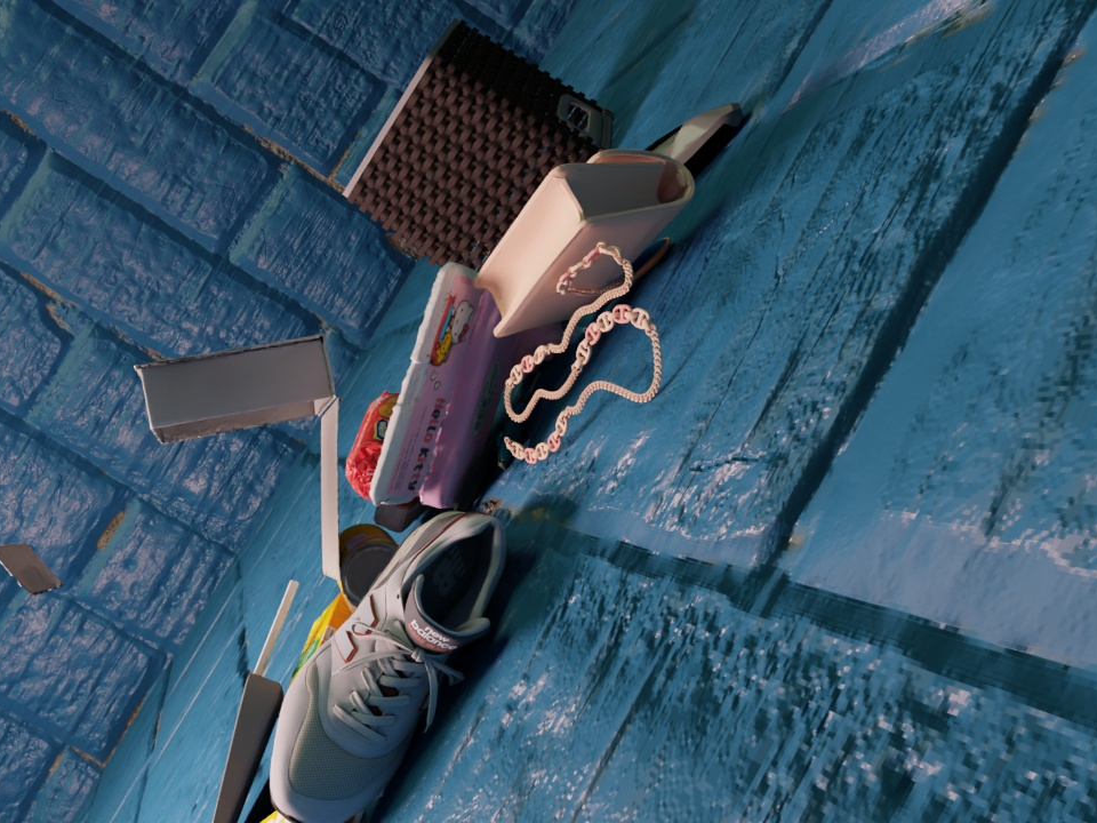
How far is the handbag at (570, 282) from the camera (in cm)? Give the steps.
Opposite edges: (598, 152), (545, 458)
Physical size ≈ 22.8 cm
Size in pixels = √((598 − 545)² + (458 − 152)²) = 311 px
Focal length ≈ 1050 px
Distance from the camera = focal length × physical size ÷ size in pixels = 1050 × 22.8 ÷ 311 = 77.0 cm
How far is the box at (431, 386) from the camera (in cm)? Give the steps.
Opposite edges: (473, 271), (397, 505)
Physical size ≈ 20.4 cm
Size in pixels = √((473 − 397)² + (505 − 271)²) = 246 px
Distance from the camera = focal length × physical size ÷ size in pixels = 1050 × 20.4 ÷ 246 = 87.1 cm
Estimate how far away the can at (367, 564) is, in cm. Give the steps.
Opposite edges: (358, 523), (358, 605)
Physical size ≈ 7.6 cm
Size in pixels = 605 − 523 = 82 px
Distance from the camera = focal length × physical size ÷ size in pixels = 1050 × 7.6 ÷ 82 = 97.3 cm
